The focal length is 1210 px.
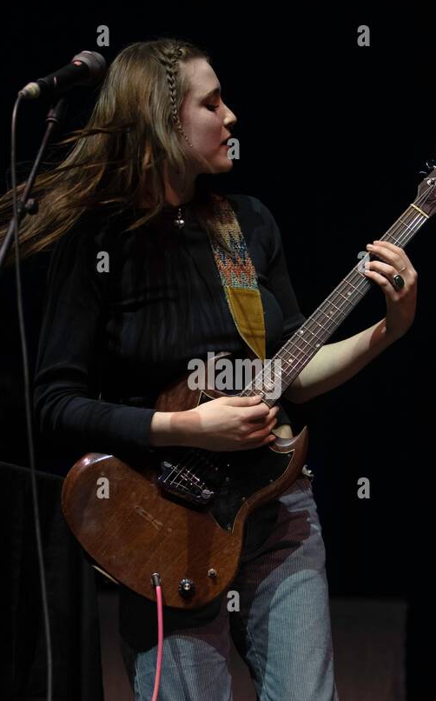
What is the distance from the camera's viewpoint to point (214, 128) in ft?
8.21

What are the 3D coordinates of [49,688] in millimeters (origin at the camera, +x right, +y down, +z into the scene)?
(-299, 600, 2135)

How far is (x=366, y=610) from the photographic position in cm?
417

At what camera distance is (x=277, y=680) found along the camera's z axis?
2203 millimetres

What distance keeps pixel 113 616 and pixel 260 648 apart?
186 cm

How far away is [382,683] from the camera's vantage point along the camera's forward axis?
4.15m

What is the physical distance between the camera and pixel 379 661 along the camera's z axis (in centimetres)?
416

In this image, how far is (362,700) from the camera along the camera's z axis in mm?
4118

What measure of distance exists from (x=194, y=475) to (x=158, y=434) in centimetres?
12

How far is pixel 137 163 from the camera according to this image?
2.49 m

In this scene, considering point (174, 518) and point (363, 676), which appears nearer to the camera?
point (174, 518)

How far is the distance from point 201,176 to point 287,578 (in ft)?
2.93

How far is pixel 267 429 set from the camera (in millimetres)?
2262

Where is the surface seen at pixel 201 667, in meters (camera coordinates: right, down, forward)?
(-0.03, 0.59, 2.22)

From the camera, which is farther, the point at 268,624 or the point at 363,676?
the point at 363,676

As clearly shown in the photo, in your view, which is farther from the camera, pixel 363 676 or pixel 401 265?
pixel 363 676

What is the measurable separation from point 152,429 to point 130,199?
514 mm

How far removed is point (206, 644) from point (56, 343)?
649 millimetres

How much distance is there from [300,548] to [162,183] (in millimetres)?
803

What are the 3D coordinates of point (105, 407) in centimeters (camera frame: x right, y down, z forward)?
(-21, 11, 229)

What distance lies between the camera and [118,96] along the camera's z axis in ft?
8.39
